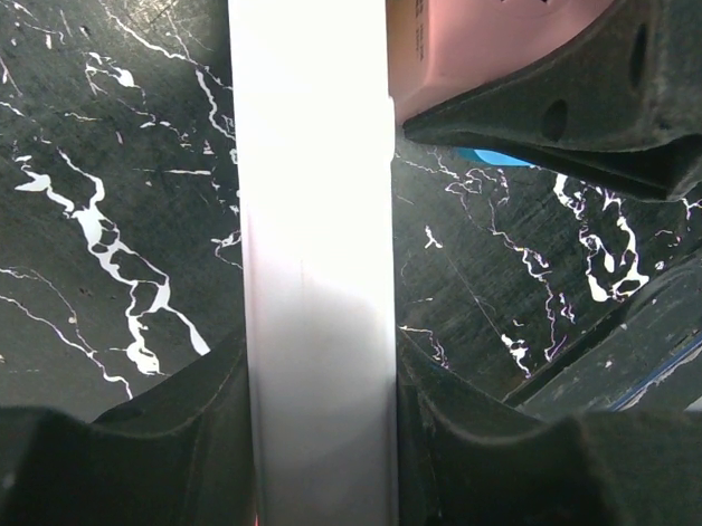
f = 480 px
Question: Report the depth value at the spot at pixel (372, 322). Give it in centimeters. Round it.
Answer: 10 cm

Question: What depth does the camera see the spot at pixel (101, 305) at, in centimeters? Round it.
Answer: 22 cm

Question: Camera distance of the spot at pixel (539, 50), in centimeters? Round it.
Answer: 12 cm

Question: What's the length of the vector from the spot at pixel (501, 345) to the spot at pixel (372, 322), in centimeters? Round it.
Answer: 23 cm

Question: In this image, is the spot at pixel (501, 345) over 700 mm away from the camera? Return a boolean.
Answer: false

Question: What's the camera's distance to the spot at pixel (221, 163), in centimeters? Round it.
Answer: 21 cm

